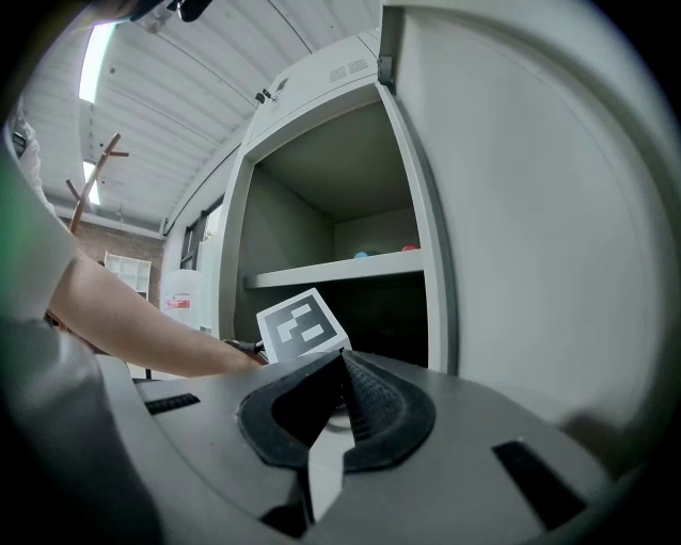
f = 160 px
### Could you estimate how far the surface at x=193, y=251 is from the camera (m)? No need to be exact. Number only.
2.07

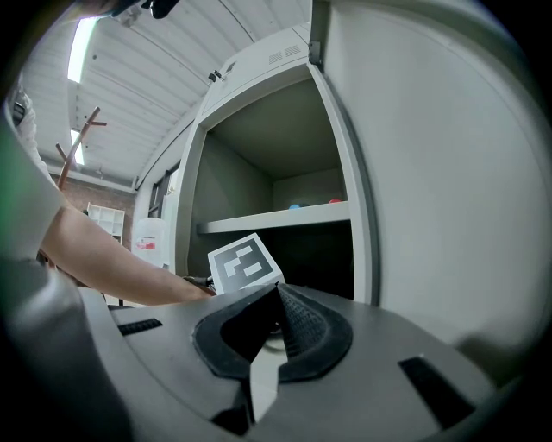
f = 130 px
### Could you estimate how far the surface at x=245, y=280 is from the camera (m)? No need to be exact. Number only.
0.11

